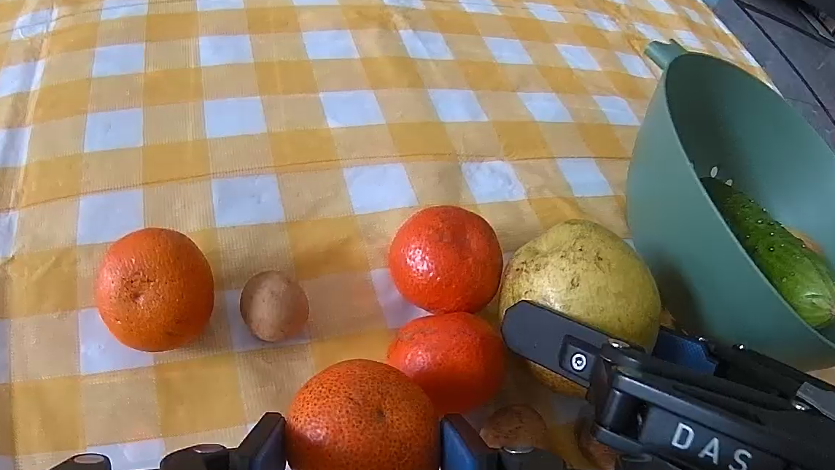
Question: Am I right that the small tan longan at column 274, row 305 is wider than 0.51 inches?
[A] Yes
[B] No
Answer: A

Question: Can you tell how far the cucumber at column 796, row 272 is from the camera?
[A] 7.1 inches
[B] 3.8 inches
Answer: A

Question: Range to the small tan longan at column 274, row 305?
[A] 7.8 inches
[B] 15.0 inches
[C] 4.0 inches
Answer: A

